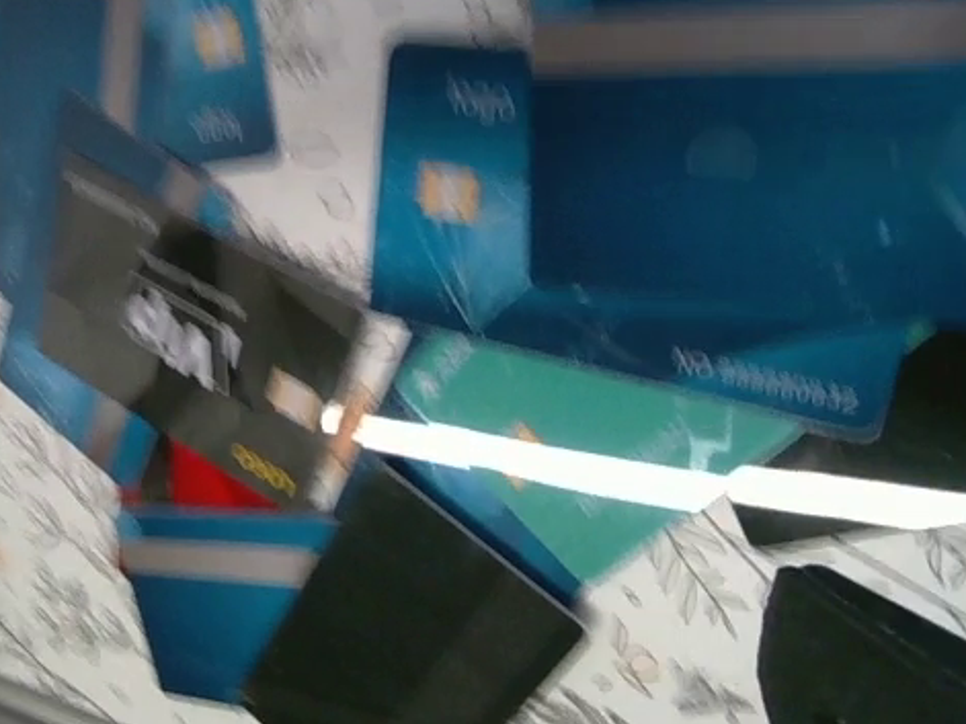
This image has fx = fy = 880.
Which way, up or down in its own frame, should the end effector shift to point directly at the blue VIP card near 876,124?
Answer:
up
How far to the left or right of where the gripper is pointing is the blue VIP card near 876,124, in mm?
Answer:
right 71 millimeters
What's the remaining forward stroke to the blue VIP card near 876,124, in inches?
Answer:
around 2.1 inches
